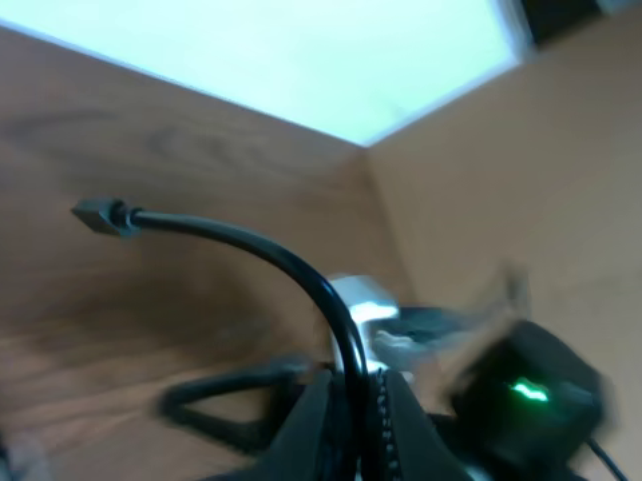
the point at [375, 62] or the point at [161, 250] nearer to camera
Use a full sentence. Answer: Of the point at [375, 62] and the point at [161, 250], nearest the camera position is the point at [161, 250].
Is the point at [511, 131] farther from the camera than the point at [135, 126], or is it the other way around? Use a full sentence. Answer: Measured from the camera, the farther of the point at [511, 131] and the point at [135, 126] is the point at [511, 131].
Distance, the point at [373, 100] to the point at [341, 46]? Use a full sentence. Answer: Measured in 3D, the distance from the point at [373, 100] to the point at [341, 46] is 0.202 m.
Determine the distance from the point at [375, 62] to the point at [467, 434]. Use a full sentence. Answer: The real-world distance between the point at [375, 62] and the point at [467, 434] is approximately 0.557 m.
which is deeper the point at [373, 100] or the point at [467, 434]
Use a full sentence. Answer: Seen from the camera, of the point at [373, 100] and the point at [467, 434] the further one is the point at [373, 100].
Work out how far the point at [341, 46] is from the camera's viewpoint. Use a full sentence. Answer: Looking through the camera, the point at [341, 46] is about 0.575 m away.
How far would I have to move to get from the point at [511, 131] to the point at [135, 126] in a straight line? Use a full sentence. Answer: In the real scene, the point at [511, 131] and the point at [135, 126] are separated by 0.645 m, point to point.
